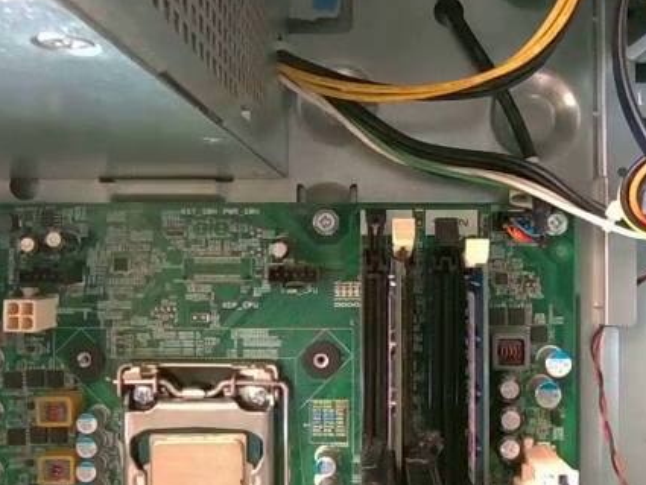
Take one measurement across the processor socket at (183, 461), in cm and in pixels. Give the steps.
Physical span ≈ 4.9 cm
Edges: (123, 464), (285, 456)
Apparent span = sqrt((285 - 123)^2 + (464 - 456)^2) = 162 px
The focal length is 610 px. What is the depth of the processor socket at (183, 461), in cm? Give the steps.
Depth = focal length * physical span / apparent span = 610 * 4.9 / 162 = 18.5 cm
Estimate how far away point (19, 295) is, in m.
0.189
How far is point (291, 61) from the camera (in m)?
0.176
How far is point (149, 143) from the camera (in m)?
0.130
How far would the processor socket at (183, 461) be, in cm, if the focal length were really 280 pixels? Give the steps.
Depth = focal length * physical span / apparent span = 280 * 4.9 / 162 = 8.5 cm
